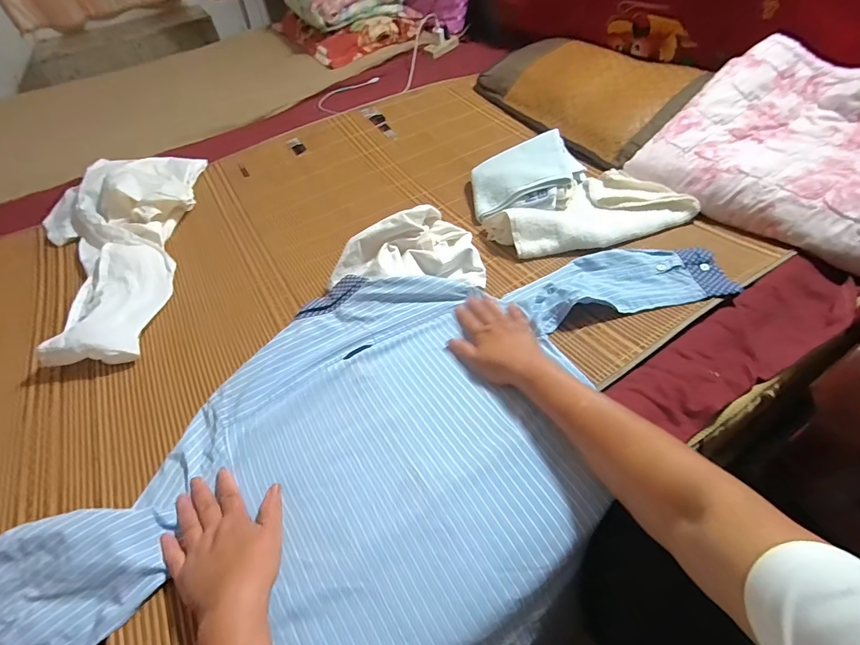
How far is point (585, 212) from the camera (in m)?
0.718
